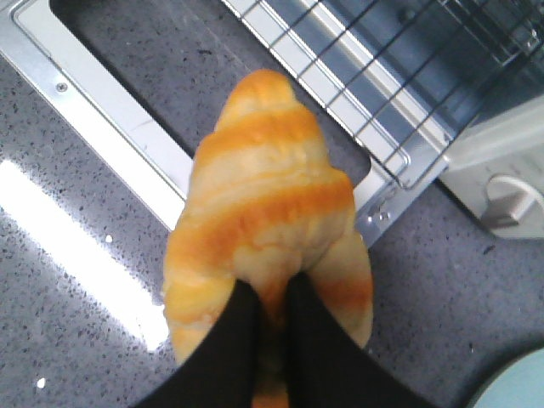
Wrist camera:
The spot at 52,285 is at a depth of 27.2 centimeters.
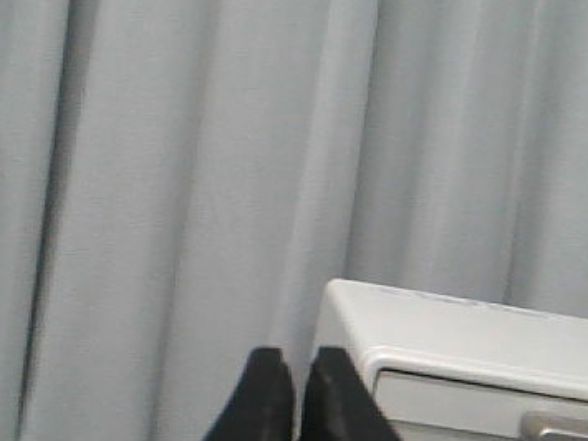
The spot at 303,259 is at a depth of 67.9 centimeters.
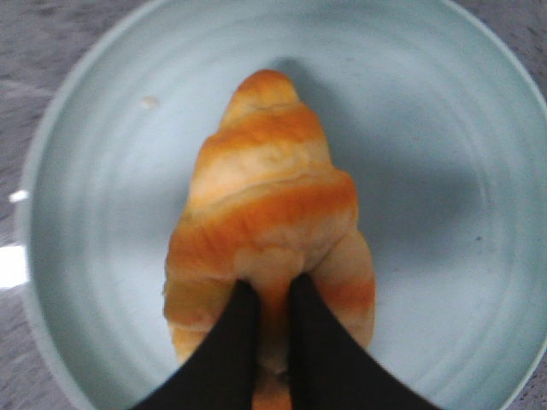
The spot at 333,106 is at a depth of 17.0 centimeters.
